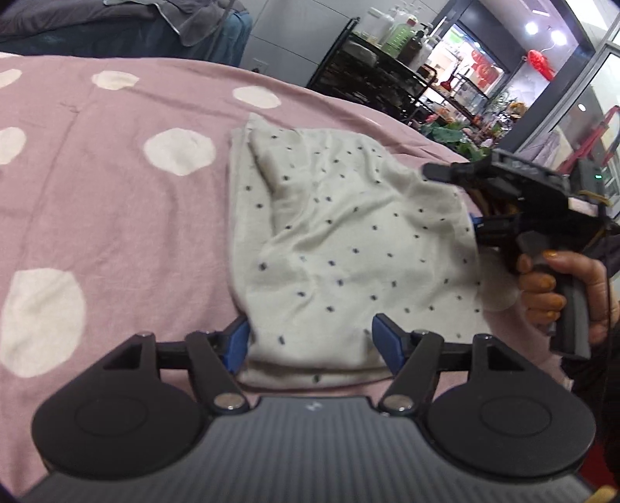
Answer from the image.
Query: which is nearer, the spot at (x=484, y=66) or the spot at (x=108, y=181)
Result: spot at (x=108, y=181)
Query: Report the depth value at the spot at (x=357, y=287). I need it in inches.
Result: 7.5
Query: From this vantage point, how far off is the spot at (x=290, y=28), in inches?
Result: 42.1
